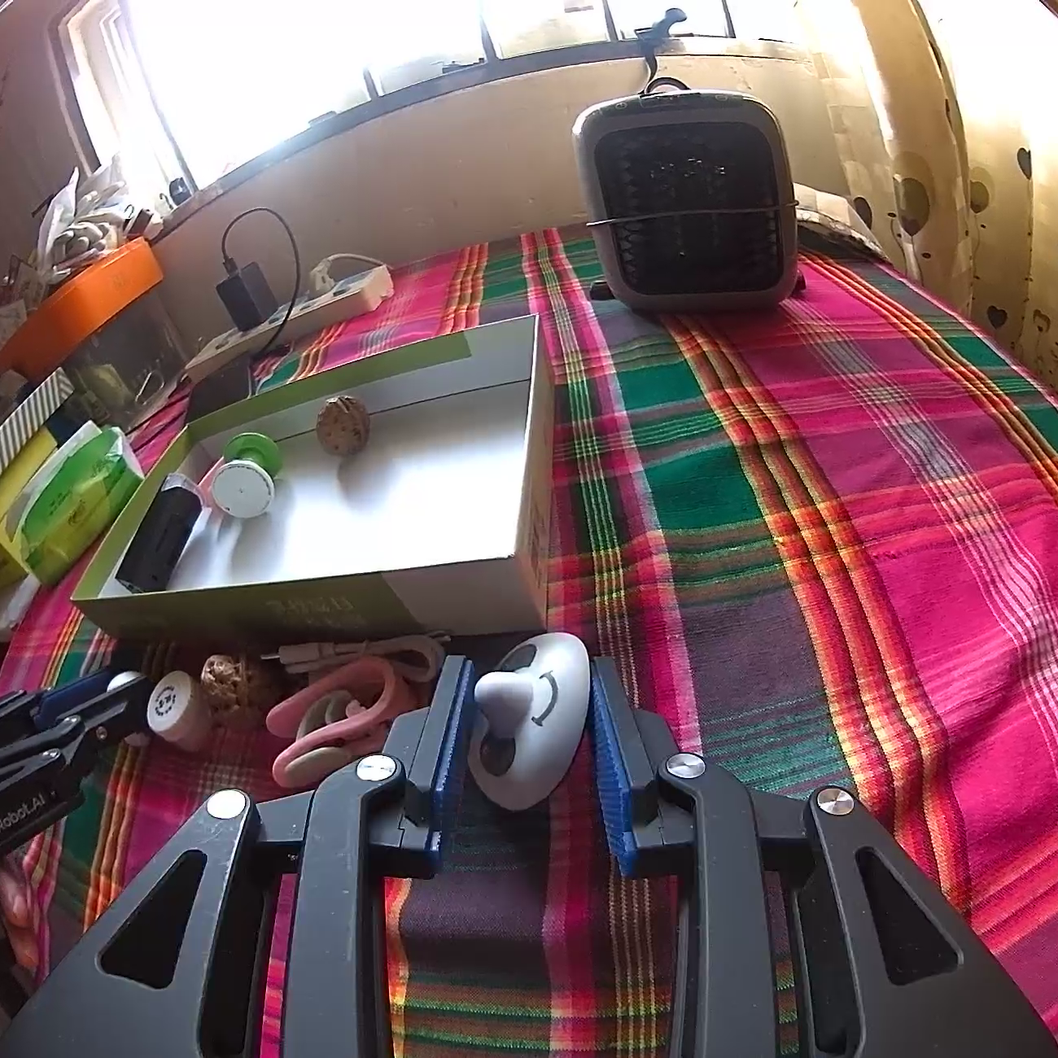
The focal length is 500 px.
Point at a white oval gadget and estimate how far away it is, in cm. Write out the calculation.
Location: (532, 717)
Endpoints: (482, 716), (584, 726)
Size in pixels = √((584 - 482)² + (726 - 716)²) = 102 px
Actual size ≈ 2.3 cm
Distance from the camera = focal length × actual size / size in pixels = 500 × 2.3 / 102 = 11.3 cm
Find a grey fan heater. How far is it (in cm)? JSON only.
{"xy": [691, 204], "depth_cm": 20.7}
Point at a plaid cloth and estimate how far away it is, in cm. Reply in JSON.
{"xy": [894, 530], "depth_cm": 13.6}
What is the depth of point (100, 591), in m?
0.197
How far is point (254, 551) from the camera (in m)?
0.213
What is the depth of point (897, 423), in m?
0.166
